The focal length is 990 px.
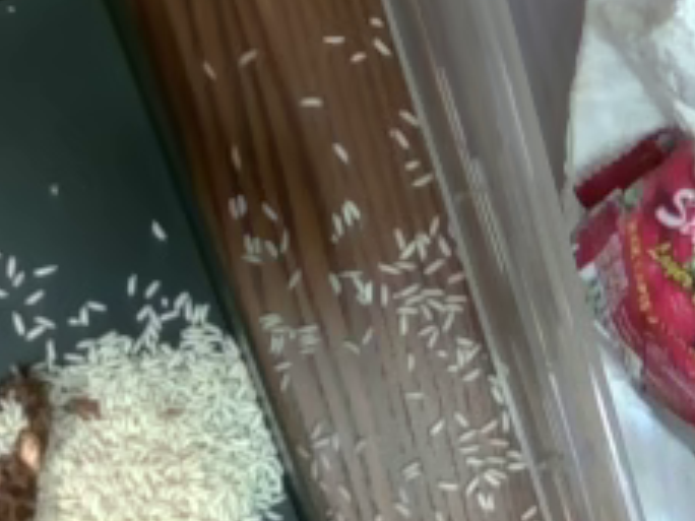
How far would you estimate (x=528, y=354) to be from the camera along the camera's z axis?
307mm

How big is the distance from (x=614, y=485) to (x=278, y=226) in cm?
12.1

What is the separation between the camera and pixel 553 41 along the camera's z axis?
0.294 metres

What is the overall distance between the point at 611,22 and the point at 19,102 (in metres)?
0.167

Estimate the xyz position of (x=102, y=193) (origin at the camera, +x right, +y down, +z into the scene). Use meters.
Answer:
(-0.074, -0.020, 0.294)

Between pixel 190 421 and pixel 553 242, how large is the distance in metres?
0.118

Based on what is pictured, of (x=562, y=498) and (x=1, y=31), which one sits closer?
(x=1, y=31)

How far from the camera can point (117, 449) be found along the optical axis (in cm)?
29.6

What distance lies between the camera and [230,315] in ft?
0.978

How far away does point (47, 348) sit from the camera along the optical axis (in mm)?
296

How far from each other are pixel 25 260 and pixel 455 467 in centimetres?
14.6

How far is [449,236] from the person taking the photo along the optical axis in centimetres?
30.3

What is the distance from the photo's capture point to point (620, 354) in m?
0.272

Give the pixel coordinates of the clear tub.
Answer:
[492, 166]

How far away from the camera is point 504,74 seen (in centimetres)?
29.1

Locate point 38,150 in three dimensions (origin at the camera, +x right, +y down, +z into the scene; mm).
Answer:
(-93, -33, 292)
